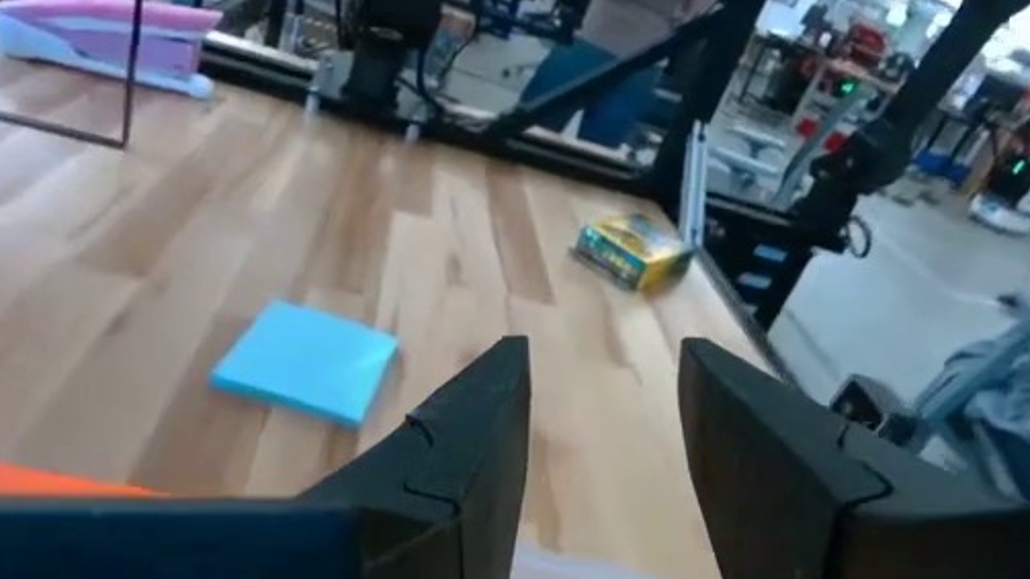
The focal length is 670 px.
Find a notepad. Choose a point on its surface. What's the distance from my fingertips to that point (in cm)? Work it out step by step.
Where the fingertips would meet: pixel (617, 372), depth ≈ 11.0 cm
Notepad: pixel (308, 361), depth ≈ 35.8 cm
Forward = object depth − fingertip depth = 35.8 − 11.0 = 24.8 cm
Right of the fingertips ≈ -14.4 cm
Down from the fingertips ≈ 3.8 cm
Total distance = √(forward² + right² + down²) = √(24.8² + (-14.4)² + 3.8²) = 28.9 cm
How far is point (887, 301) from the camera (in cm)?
351.4
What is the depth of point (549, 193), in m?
0.740
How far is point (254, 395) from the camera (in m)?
0.330
